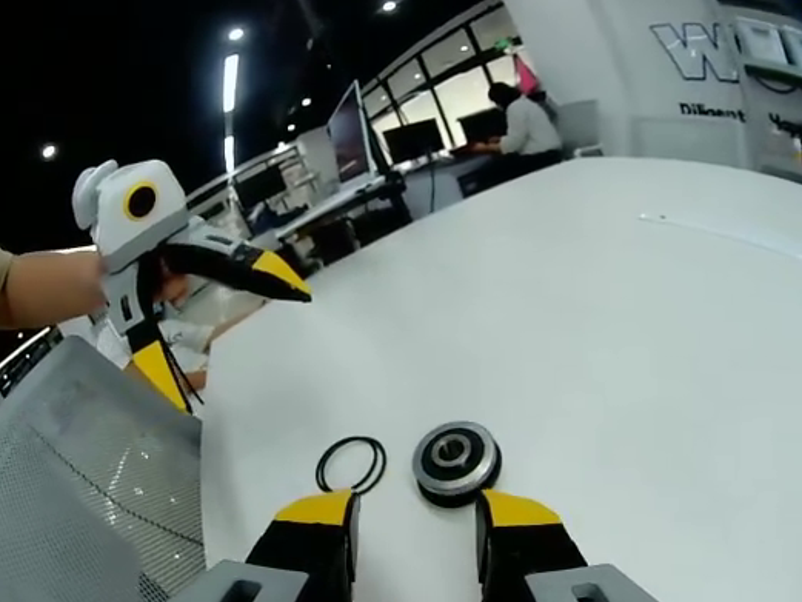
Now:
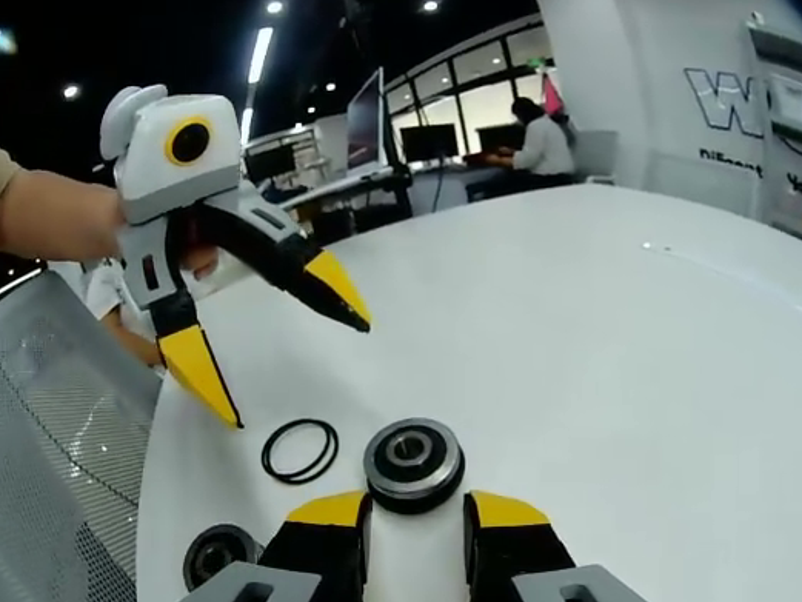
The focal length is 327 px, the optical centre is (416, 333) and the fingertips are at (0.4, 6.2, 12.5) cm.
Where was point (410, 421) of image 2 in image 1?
[449, 425]
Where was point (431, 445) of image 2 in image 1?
[470, 445]
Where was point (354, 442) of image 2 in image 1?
[401, 452]
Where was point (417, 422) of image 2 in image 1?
[456, 425]
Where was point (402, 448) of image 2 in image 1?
[445, 451]
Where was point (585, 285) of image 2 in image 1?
[589, 267]
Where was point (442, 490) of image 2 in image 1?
[483, 483]
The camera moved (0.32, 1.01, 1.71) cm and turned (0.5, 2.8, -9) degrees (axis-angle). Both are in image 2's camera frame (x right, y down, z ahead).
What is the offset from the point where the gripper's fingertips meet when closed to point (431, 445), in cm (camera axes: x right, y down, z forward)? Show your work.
In image 1: (470, 445)
Lens distortion: small
Without the rotation = (470, 445) rotated by (-0.5, -2.8, 9) degrees = (436, 453)
Shift in y = 453 - 445 = 8 px, too small to triangulate
Depth ≈ 13.1 cm
Right of the camera ≈ 0.6 cm
Down from the camera ≈ 4.7 cm
Offset = (right, down, depth) - fingertips = (0.6, 4.7, 13.1) - (0.4, 6.2, 12.5) = (0.2, -1.5, 0.6) cm
Would the fingertips close on that exact spot? maybe
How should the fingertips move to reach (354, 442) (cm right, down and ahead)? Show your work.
In image 1: (401, 452)
Lens distortion: too large to triangulate
Depth ≈ 16.4 cm
Right of the camera ≈ -3.3 cm
Down from the camera ≈ 5.8 cm
Offset = (right, down, depth) - fingertips = (-3.3, 5.8, 16.4) - (0.4, 6.2, 12.5) = (-3.7, -0.4, 3.9) cm
Would the fingertips close on that exact spot? no
